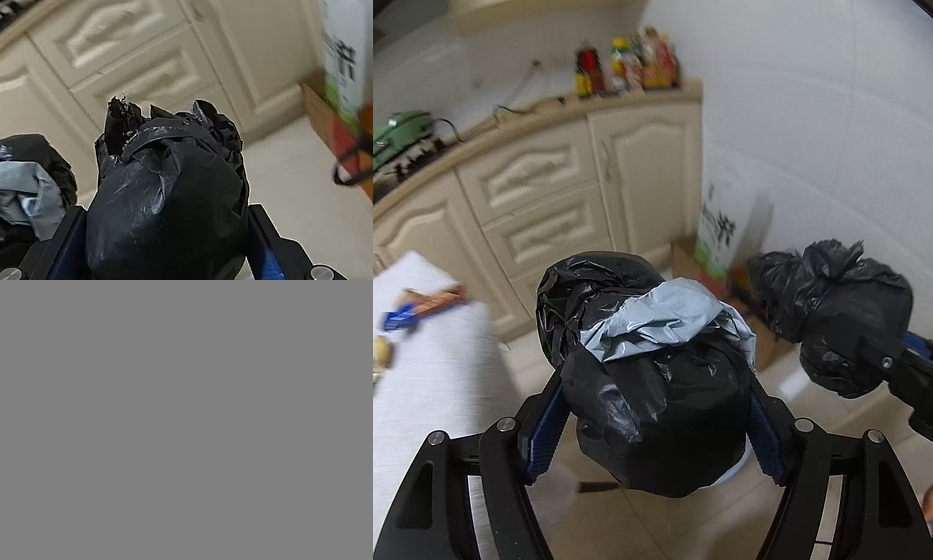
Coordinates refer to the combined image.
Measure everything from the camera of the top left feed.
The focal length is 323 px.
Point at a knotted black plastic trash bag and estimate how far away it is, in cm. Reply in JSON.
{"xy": [167, 229], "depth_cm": 8.9}
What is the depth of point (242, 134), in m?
1.086
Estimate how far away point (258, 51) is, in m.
0.912
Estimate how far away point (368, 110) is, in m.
0.633
